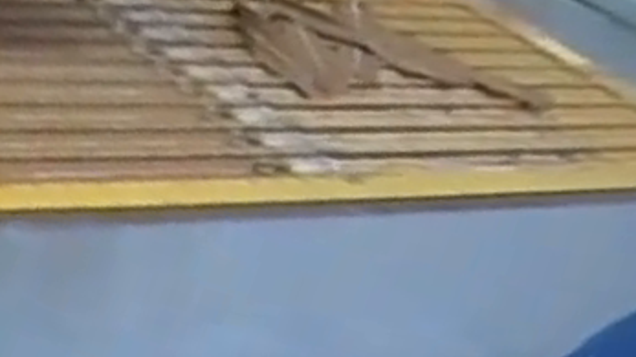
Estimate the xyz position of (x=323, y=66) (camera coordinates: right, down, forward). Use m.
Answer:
(0.004, -0.086, 1.002)

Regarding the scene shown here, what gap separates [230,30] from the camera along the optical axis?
3.434ft

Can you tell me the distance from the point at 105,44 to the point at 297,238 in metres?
0.277

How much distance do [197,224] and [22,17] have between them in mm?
311

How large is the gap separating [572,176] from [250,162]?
23.8cm

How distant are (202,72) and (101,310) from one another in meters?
0.329

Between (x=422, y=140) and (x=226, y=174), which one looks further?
(x=422, y=140)

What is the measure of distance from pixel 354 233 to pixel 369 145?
0.358 feet

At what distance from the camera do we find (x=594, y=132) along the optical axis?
994 mm

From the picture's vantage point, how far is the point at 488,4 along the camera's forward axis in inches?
50.17

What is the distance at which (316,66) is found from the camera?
99.9cm

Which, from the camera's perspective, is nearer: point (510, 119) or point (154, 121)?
point (154, 121)

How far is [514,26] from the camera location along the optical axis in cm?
123.2

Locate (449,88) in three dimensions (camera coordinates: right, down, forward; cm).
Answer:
(10.1, -6.9, 101.8)

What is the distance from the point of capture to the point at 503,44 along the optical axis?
3.807 feet

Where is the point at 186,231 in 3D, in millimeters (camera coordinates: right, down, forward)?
(-76, 31, 738)

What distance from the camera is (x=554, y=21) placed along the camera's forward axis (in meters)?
1.509

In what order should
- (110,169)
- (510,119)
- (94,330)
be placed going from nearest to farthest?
(94,330) → (110,169) → (510,119)

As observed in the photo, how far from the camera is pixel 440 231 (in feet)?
2.693

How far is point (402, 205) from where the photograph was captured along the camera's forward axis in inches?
32.46

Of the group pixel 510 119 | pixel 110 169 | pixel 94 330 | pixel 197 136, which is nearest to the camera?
pixel 94 330

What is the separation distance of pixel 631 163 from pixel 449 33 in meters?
0.256

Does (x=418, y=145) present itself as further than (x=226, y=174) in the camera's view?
Yes
